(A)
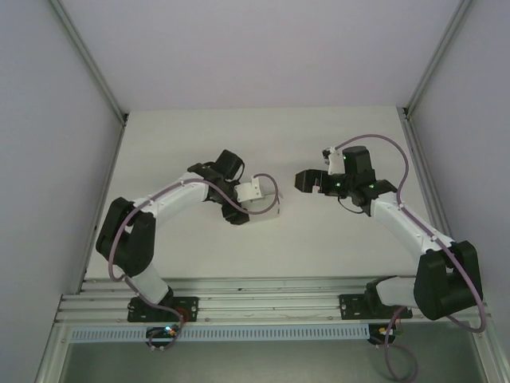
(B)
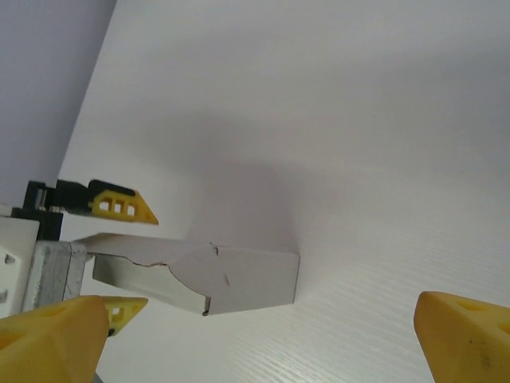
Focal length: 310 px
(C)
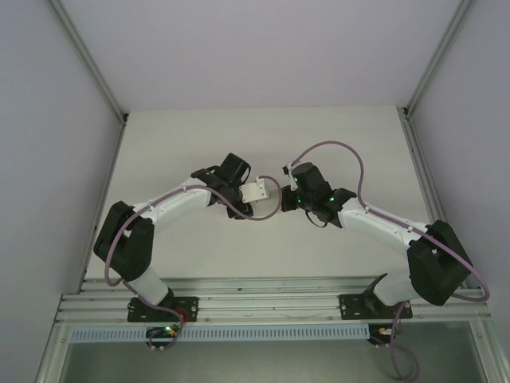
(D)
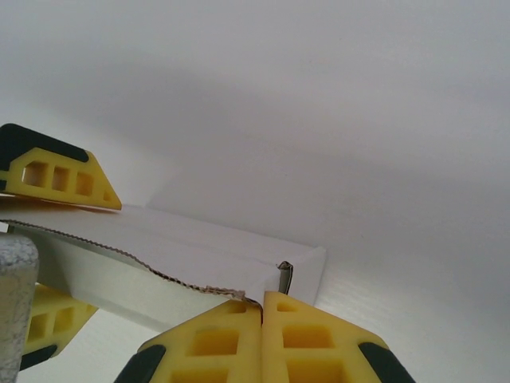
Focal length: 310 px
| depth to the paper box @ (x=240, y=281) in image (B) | 7.9 inches |
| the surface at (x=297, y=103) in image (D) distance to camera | 9.7 inches |
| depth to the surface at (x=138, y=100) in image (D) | 11.7 inches |
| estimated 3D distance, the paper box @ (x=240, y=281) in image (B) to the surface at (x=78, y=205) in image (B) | 4.9 inches |
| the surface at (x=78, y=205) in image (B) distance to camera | 8.5 inches |
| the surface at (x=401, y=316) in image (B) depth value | 8.1 inches |
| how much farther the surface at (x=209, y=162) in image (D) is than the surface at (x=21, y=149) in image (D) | 4.9 inches |
